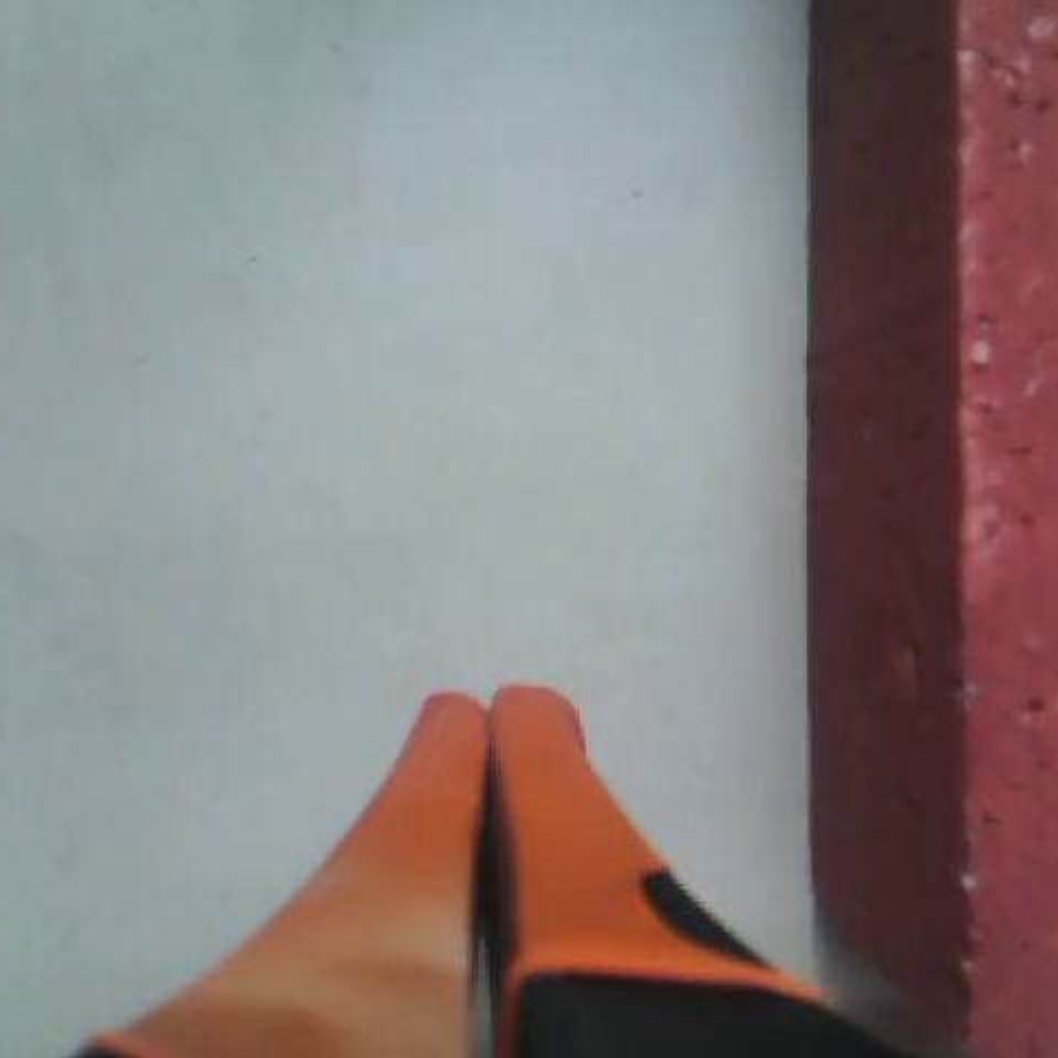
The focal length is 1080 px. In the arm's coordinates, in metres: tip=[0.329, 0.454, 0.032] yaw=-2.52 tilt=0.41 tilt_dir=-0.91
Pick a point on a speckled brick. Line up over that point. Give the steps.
Speckled brick: pixel (1010, 148)
Spot straight below the gripper: (496, 717)
Offset right in the picture ≈ 0.053 m
Offset up in the picture ≈ 0.069 m
Picture right, in the arm's axes = (cos(yaw), sin(yaw)) = (cos(-2.52), sin(-2.52)) = (-0.813, -0.582)
Picture up, in the arm's axes = (-sin(yaw), cos(yaw)) = (0.582, -0.813)
Move = offset right * picture right + offset up * picture up = 0.053 * (-0.813, -0.582) + 0.069 * (0.582, -0.813) = (-0.003, -0.087) m
New position = tip + move = (0.329, 0.454) + (-0.003, -0.087) = (0.326, 0.367) m
Length of the move = sqrt((-0.003)^2 + (-0.087)^2) = 0.087 m
Lined up before the move (within 0.02 m)? 0.087 >= 0.02, so no
